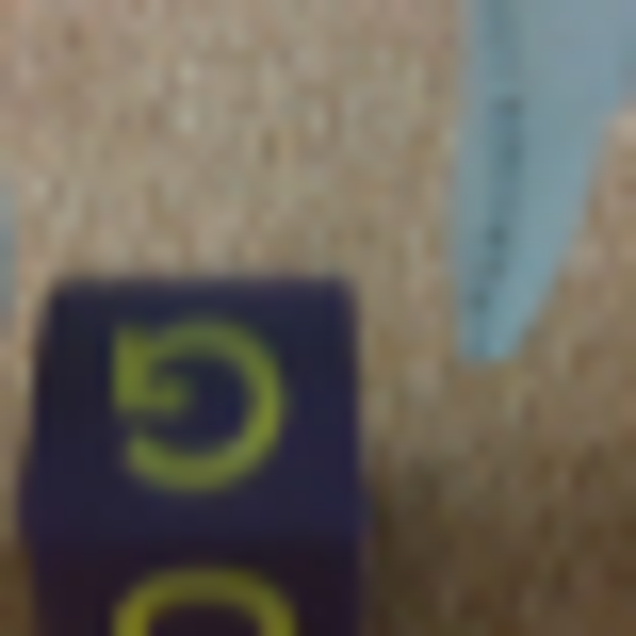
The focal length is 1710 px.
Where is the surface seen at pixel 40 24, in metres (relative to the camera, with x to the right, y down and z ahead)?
(-0.044, -0.047, 0.272)

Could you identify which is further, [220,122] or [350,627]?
[220,122]

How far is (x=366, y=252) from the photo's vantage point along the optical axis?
240 millimetres

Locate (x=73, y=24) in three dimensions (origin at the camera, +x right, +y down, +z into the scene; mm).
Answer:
(-39, -47, 272)

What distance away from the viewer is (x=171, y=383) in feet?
0.58

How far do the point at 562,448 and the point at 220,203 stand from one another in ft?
0.20

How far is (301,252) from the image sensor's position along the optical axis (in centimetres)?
23.9

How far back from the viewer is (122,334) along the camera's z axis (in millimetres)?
180

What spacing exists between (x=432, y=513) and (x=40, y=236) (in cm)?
7.1

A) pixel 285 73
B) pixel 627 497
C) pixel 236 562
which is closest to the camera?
pixel 236 562

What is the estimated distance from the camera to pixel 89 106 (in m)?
0.26

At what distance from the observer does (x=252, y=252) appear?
23.9 centimetres

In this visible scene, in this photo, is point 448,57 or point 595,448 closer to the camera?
point 595,448

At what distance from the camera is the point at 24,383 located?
0.731ft

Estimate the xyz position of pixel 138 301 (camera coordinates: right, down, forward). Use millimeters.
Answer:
(-19, -2, 183)

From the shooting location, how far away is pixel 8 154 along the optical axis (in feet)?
0.82

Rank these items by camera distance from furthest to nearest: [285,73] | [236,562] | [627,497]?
[285,73] → [627,497] → [236,562]

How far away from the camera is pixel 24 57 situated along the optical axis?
0.875ft

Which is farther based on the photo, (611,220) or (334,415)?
(611,220)

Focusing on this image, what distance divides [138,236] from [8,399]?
1.32 inches

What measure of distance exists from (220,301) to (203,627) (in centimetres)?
3.4

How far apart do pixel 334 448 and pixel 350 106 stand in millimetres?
100

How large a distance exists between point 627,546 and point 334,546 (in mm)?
54
